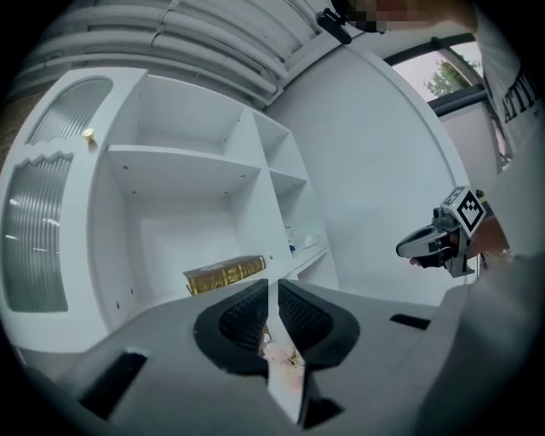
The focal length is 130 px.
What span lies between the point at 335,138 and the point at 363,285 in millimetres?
1038

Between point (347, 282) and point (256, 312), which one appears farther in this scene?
point (347, 282)

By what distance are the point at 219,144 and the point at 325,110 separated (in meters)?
0.853

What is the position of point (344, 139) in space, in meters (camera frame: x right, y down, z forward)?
(0.492, -0.539, 0.733)

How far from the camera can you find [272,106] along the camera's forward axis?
1.139m

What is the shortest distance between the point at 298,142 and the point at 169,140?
0.923 meters

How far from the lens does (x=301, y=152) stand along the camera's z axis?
975 mm

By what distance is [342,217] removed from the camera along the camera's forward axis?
0.798 meters

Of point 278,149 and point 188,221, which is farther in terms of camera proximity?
point 278,149

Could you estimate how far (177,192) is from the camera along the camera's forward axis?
36.2 centimetres

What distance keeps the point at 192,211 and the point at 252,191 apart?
234 mm

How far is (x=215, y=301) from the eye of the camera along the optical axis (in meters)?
0.066

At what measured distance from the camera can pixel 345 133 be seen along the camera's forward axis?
722 millimetres

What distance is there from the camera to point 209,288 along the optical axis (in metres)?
0.260

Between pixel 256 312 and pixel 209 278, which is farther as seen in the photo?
pixel 209 278

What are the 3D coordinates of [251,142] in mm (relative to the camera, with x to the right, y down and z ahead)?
(-75, -269, 418)

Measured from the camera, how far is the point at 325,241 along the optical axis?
555 millimetres

